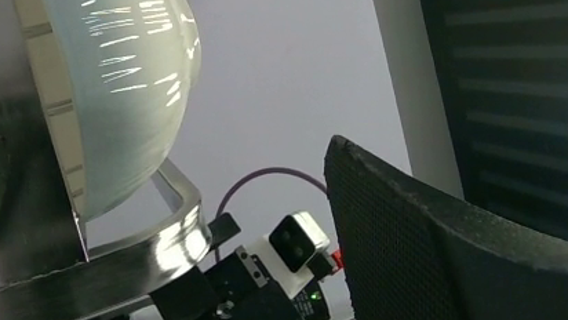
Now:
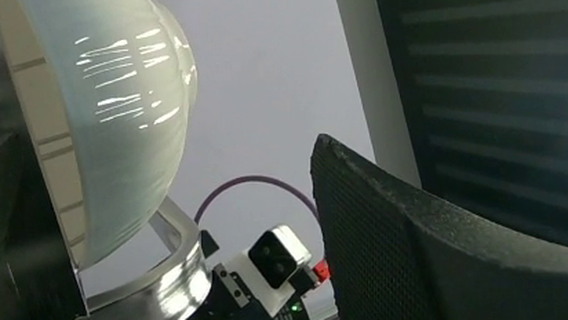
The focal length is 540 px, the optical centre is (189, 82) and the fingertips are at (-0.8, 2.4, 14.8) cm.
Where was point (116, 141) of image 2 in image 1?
[115, 99]
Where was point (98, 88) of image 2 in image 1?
[100, 48]
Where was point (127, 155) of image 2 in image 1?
[126, 113]
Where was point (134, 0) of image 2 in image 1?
out of view
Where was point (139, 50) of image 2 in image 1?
[143, 17]
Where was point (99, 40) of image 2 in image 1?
[103, 4]
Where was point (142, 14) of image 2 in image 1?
out of view
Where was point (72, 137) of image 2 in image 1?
[74, 96]
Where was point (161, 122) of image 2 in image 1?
[159, 83]
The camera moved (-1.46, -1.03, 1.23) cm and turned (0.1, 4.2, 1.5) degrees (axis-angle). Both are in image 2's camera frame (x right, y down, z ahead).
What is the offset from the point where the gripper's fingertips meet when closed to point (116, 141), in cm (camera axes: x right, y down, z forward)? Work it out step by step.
Same point in image 1: (115, 99)
Lens distortion: small
Without the rotation = (115, 99) rotated by (-0.1, -4.2, -1.5) degrees = (75, 103)
Disparity in x = 75 − 116 = -41 px
Pixels from centre = 75 − 189 = -114 px
Depth = (focal length × move right − pixels from centre × move ahead) ÷ disparity = (540 × (-1.46) − (-114) × 1.23) ÷ (-41) = (-788.4 − (-140.22)) ÷ (-41) = -648.18 ÷ (-41) = 15.8 cm
Right of the camera = (x − centre x) × depth ÷ focal length = (116 − 189) × 15.8 ÷ 540 = -2.1 cm
Down from the camera = (y − centre y) × depth ÷ focal length = (141 − 82) × 15.8 ÷ 540 = 1.7 cm
From the fingertips = (right, down, depth) − fingertips = (-2.1, 1.7, 15.8) − (-0.8, 2.4, 14.8) = (-1.3, -0.7, 1.0) cm
Between the fingers? maybe
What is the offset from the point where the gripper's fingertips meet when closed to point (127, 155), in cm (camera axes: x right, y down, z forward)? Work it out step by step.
Same point in image 1: (126, 113)
Lens distortion: small
Without the rotation = (126, 113) rotated by (-0.1, -4.2, -1.5) degrees = (86, 116)
Disparity in x = 86 − 127 = -41 px
Pixels from centre = 86 − 189 = -103 px
Depth = (focal length × move right − pixels from centre × move ahead) ÷ disparity = (540 × (-1.46) − (-103) × 1.23) ÷ (-41) = (-788.4 − (-126.69)) ÷ (-41) = -661.71 ÷ (-41) = 16.1 cm
Right of the camera = (x − centre x) × depth ÷ focal length = (127 − 189) × 16.1 ÷ 540 = -1.8 cm
Down from the camera = (y − centre y) × depth ÷ focal length = (155 − 82) × 16.1 ÷ 540 = 2.2 cm
From the fingertips = (right, down, depth) − fingertips = (-1.8, 2.2, 16.1) − (-0.8, 2.4, 14.8) = (-1.0, -0.2, 1.3) cm
Between the fingers? maybe
